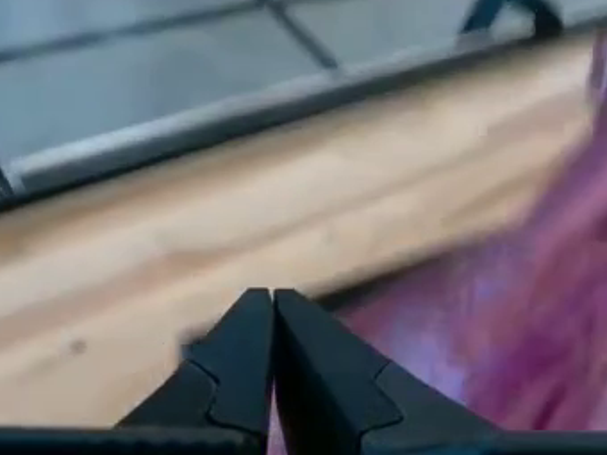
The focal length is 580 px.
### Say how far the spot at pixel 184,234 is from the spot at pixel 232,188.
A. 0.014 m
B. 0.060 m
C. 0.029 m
B

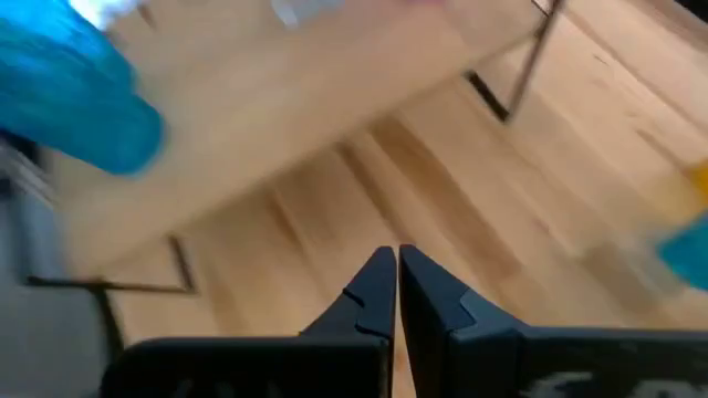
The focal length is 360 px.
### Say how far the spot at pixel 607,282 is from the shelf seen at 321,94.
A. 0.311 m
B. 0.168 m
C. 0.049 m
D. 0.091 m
A

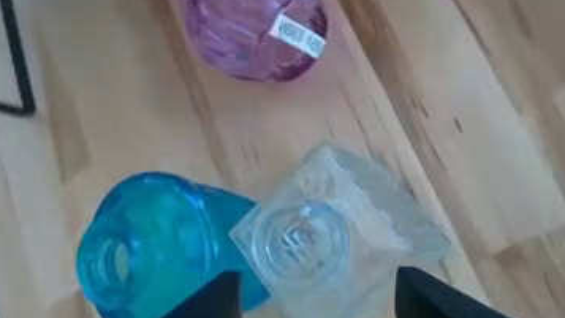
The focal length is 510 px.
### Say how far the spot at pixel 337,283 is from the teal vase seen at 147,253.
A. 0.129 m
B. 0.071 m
B

